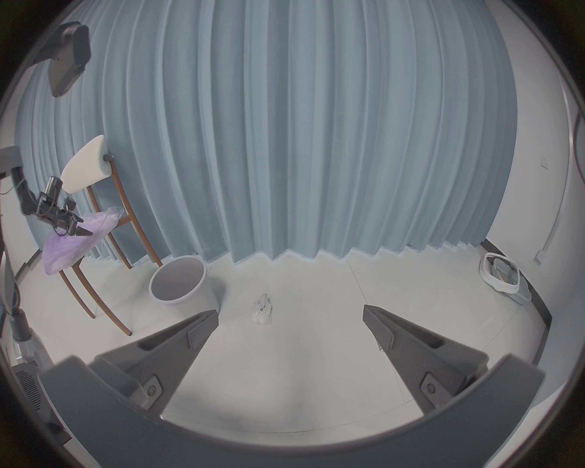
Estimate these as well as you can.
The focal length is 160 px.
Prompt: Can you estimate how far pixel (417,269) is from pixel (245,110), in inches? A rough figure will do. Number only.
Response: 47

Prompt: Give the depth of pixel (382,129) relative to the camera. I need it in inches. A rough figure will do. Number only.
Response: 21

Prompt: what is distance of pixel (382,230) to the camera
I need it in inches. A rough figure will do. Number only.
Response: 31

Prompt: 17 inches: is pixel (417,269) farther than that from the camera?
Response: Yes

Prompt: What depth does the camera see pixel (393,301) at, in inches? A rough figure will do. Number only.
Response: 25

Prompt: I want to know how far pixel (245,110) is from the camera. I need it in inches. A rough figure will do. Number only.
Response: 20

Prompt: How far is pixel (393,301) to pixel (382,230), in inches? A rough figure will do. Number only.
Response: 14

